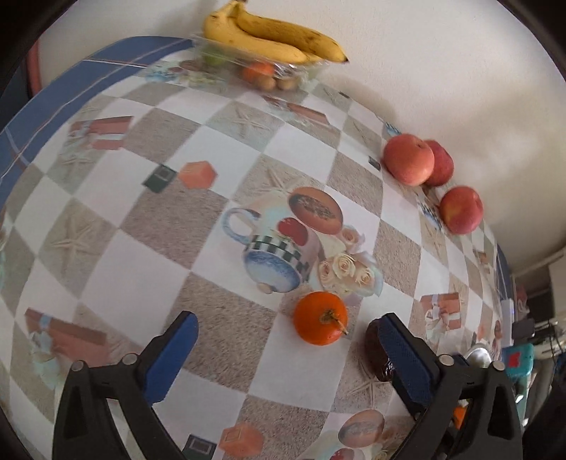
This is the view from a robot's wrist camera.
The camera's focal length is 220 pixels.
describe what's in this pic A gripper is over a table with a checkered, printed tablecloth, with a small orange fruit and a dark wrinkled fruit near it, red apples to the right, and a clear container of fruit with bananas on top at the back.
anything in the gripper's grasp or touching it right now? Can't tell for sure; a dark fruit is right by one finger.
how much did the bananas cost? Can't tell from a photo.
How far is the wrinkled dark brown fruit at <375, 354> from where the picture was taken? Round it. about 6 in
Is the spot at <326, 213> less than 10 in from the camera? yep
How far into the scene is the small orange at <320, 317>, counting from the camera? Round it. about 5 in
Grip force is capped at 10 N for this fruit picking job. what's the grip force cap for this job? The grip force cap is 10 N.
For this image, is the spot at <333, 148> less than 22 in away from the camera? yep
